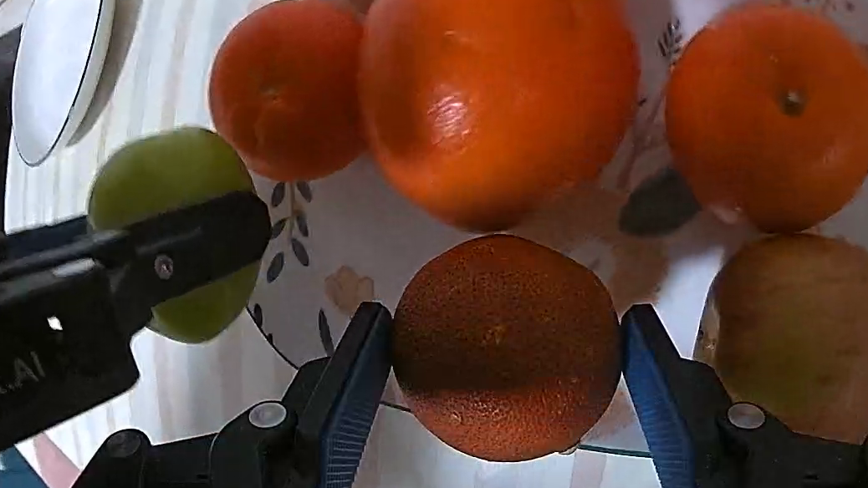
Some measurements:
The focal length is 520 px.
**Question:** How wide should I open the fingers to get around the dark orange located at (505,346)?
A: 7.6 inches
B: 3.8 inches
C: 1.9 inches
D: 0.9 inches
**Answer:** C

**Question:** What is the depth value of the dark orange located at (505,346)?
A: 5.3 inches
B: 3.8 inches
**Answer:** B

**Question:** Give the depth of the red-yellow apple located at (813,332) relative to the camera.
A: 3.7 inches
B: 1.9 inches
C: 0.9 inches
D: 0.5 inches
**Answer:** A

